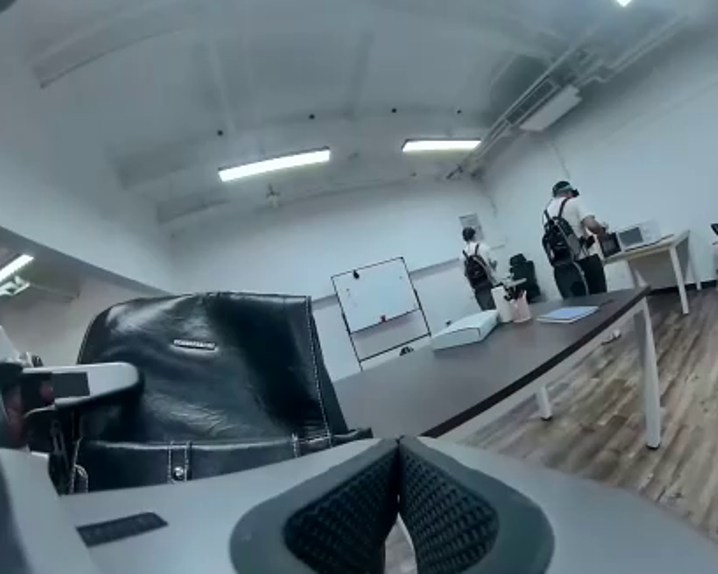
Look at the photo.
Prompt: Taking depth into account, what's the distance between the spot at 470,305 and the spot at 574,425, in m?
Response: Around 3.51 m

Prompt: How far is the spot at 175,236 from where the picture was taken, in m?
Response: Around 3.80 m

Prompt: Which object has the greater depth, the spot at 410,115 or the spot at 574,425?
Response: The spot at 410,115

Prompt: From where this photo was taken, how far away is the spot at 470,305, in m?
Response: Around 4.51 m

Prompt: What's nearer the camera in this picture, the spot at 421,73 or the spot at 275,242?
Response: The spot at 421,73

